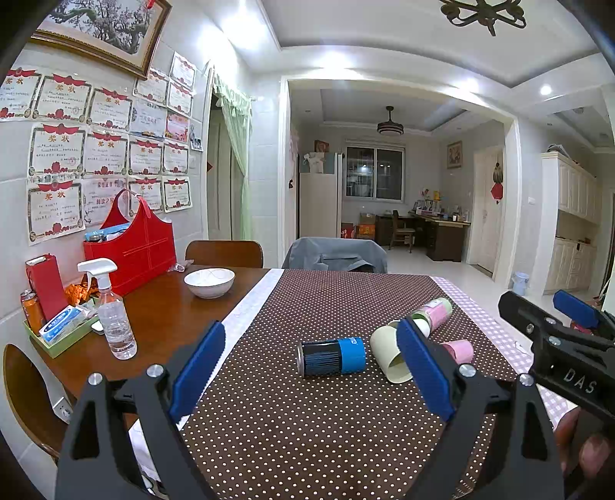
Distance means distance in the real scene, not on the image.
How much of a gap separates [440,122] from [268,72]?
3398mm

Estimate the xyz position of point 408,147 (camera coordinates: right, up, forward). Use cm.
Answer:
(227.4, 252.1, 466.2)

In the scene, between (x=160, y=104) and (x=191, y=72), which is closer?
(x=160, y=104)

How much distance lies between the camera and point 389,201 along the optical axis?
507.4cm

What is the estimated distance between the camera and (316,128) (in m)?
4.58

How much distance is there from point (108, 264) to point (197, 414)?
1.062 ft

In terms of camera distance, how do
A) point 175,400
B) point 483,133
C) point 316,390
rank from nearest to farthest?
point 175,400 → point 316,390 → point 483,133

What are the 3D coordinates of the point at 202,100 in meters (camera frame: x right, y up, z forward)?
(-0.765, 1.131, 1.301)

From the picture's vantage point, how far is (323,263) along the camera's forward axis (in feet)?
3.74

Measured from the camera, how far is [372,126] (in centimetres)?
442.1

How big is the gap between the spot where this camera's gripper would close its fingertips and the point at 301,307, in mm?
528

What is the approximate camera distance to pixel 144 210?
0.72m

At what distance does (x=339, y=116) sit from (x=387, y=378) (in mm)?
4810

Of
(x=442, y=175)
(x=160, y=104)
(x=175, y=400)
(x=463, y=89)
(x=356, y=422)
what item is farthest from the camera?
(x=442, y=175)

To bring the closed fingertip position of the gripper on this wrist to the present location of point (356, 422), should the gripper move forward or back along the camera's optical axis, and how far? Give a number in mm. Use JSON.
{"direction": "forward", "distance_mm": 145}

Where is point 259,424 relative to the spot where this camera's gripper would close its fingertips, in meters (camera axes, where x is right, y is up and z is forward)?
(-0.070, -0.205, 0.142)

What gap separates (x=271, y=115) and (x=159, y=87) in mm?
1650

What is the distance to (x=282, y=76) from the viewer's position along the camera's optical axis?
213.9 cm

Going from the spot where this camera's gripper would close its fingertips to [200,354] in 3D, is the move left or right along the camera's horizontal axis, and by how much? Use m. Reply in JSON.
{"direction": "left", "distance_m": 0.045}

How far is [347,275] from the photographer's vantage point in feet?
2.94

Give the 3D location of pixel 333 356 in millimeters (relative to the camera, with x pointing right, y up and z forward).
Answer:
(40, -163, 362)

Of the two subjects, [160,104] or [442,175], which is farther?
[442,175]

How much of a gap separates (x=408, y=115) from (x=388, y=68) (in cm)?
203.2

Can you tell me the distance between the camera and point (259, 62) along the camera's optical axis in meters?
1.92

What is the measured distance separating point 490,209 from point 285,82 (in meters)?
3.71

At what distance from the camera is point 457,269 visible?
127.99 inches

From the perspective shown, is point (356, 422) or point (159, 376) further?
point (356, 422)
